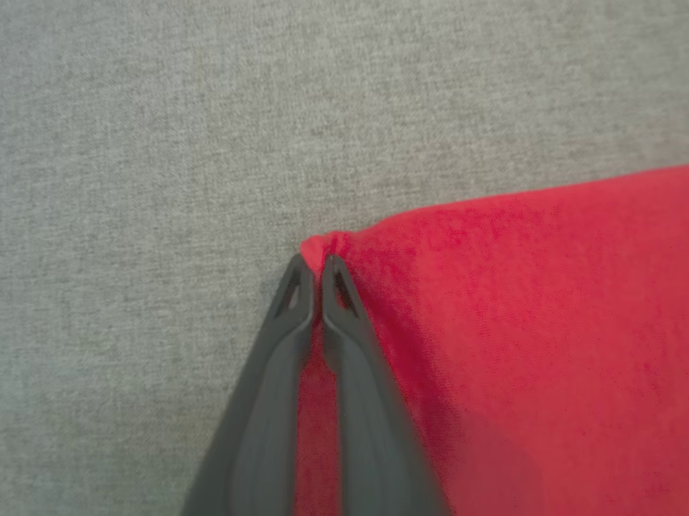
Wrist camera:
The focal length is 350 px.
Point 321,208 sits 103 mm from the camera.
The estimated distance from point 346,111 to point 321,208 is 31 mm.
Looking through the camera, point 346,111 is about 105 mm away.
A string stretched from point 216,279 to point 207,238 would measure 13 mm.
From where the picture was taken, point 21,485 is about 97 mm away.
The vector from point 21,485 to point 32,327 has a length of 50 mm.
